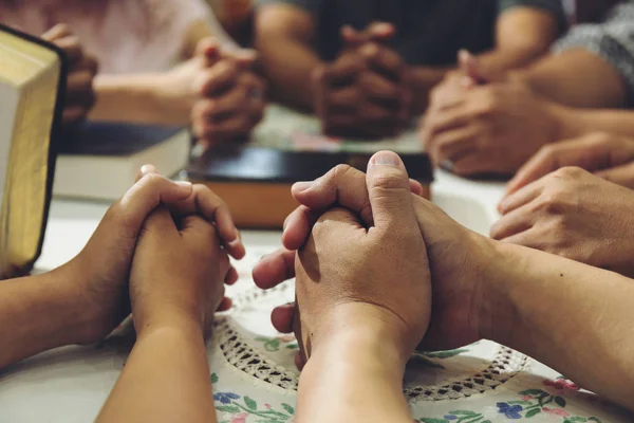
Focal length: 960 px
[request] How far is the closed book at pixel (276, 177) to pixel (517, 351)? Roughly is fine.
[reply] roughly 25 centimeters
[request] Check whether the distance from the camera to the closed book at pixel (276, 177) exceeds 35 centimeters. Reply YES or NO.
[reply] YES
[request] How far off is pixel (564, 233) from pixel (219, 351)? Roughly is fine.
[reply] roughly 26 centimeters
